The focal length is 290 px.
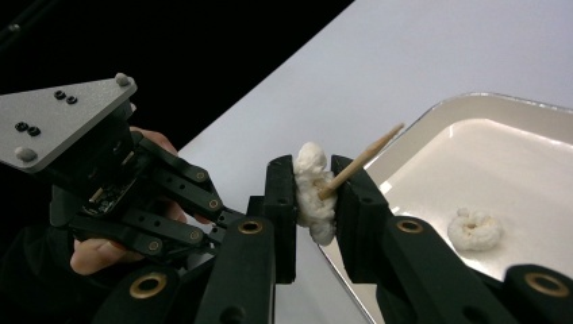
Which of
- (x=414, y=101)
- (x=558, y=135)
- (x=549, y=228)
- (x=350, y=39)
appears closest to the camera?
(x=549, y=228)

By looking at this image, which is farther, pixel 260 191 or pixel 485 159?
pixel 260 191

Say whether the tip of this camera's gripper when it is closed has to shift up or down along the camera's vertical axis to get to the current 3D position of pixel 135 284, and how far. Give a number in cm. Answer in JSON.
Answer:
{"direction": "down", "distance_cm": 1.8}

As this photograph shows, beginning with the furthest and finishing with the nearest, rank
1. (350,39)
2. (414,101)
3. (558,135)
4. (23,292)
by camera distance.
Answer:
(350,39) > (23,292) > (414,101) > (558,135)

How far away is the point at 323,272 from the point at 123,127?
15.0cm

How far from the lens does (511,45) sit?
0.23 meters

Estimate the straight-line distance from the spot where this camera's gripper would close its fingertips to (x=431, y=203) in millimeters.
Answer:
107

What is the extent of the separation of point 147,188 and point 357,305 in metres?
0.14

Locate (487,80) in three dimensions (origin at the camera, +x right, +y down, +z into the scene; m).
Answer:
(0.153, -0.062, 0.221)

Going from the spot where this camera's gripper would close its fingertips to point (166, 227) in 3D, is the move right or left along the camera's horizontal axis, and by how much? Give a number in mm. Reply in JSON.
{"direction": "left", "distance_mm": 76}

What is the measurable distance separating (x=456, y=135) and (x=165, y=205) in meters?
0.21

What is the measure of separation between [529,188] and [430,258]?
13.4cm

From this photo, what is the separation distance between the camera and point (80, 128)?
0.13 meters

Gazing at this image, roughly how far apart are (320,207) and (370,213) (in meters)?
0.02

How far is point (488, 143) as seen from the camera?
7.25 inches

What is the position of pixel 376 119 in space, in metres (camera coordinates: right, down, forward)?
(0.082, -0.038, 0.266)

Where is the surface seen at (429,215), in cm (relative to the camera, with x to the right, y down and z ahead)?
(8.6, 3.2, 17.6)

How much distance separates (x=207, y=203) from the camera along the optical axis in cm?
17.3

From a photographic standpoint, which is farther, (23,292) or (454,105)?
(23,292)

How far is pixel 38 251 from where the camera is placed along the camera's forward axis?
29.1 cm

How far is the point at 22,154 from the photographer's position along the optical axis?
0.12m

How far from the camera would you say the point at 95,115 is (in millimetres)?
133

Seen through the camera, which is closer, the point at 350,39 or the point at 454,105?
the point at 454,105

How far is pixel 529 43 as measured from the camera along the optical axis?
0.22 metres

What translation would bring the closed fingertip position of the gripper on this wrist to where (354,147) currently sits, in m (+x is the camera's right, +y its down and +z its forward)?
(0.052, -0.019, 0.146)

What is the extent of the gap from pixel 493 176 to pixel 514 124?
0.127ft

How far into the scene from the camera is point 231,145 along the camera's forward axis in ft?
1.33
